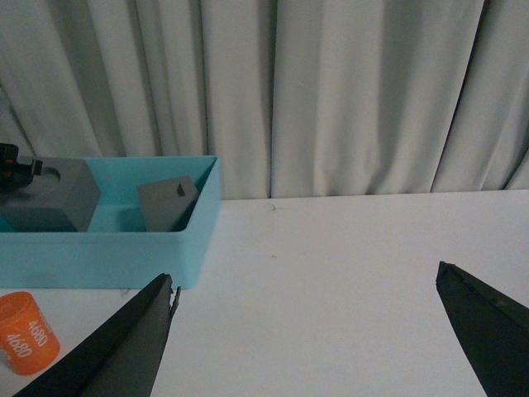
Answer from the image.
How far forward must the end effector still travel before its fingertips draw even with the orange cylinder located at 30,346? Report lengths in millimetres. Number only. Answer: 139
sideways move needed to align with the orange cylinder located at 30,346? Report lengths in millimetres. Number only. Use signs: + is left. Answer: 250
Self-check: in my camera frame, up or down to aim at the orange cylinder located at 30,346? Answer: down
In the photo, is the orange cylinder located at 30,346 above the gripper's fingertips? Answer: no
